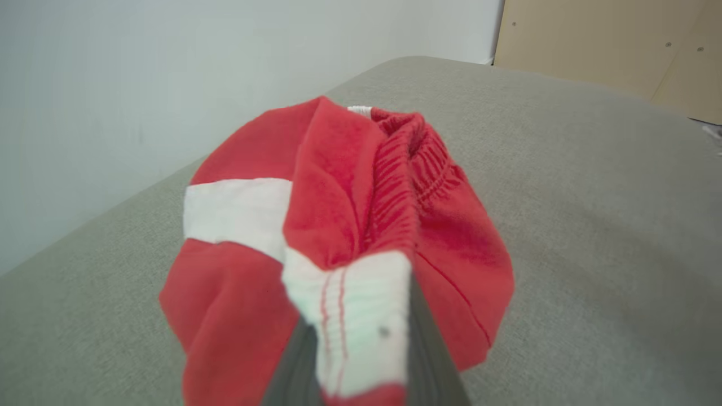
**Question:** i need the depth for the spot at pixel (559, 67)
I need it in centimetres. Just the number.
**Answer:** 101.6

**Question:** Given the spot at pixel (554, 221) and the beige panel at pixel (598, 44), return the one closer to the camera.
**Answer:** spot at pixel (554, 221)

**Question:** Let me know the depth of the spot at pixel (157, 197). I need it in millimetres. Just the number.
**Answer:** 265

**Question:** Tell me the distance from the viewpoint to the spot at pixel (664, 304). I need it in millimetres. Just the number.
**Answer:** 169

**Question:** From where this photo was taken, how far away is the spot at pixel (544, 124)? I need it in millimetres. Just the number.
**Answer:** 328

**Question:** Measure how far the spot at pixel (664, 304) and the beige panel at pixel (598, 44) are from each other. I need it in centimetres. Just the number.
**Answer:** 106.5

